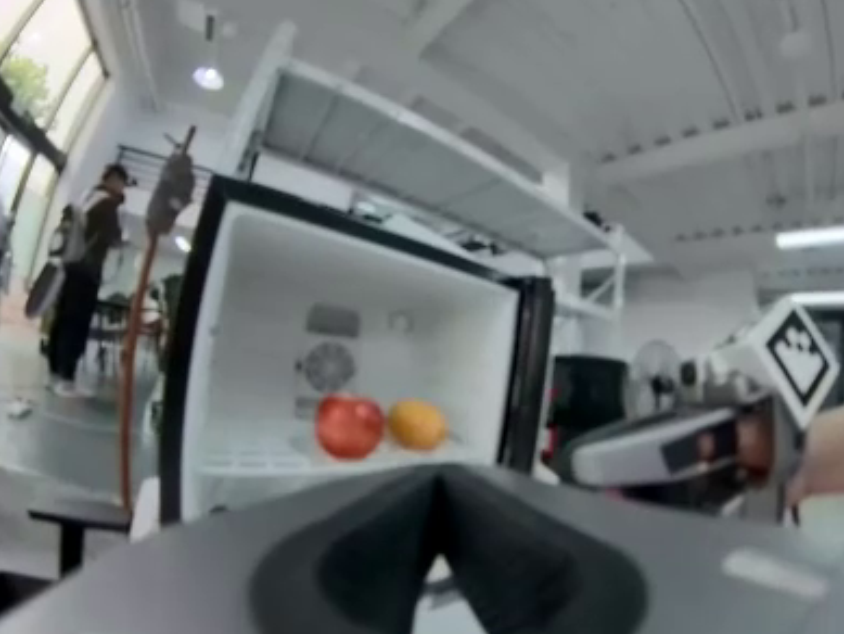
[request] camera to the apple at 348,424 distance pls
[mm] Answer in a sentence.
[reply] I'd say 324 mm.
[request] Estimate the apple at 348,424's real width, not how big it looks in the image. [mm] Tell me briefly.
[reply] Best guess: 70 mm.
